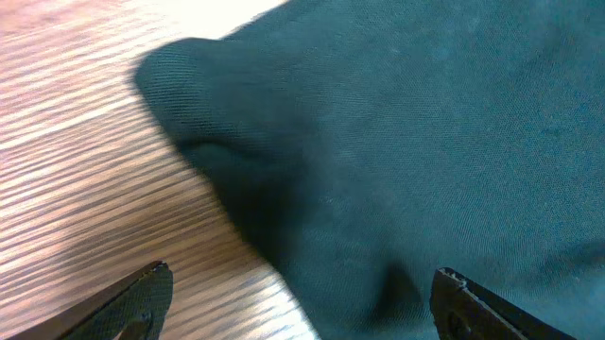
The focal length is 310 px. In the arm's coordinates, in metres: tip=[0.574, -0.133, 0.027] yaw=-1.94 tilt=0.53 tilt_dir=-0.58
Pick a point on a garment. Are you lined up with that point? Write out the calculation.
Garment: at (385, 122)
Going straight down, the gripper lands at: (292, 258)
Offset right in the picture ~ 0.039 m
Offset up in the picture ~ 0.057 m
Picture right, in the arm's axes = (cos(yaw), sin(yaw)) = (cos(-1.94), sin(-1.94)) = (-0.361, -0.933)
Picture up, in the arm's axes = (-sin(yaw), cos(yaw)) = (0.933, -0.361)
Move = offset right * picture right + offset up * picture up = 0.039 * (-0.361, -0.933) + 0.057 * (0.933, -0.361) = (0.039, -0.057) m
New position = tip + move = (0.574, -0.133) + (0.039, -0.057) = (0.613, -0.190) m
Distance to move = sqrt(0.039**2 + (-0.057)**2) = 0.069 m
Lined up (within 0.02 m)? 0.069 >= 0.02, so no
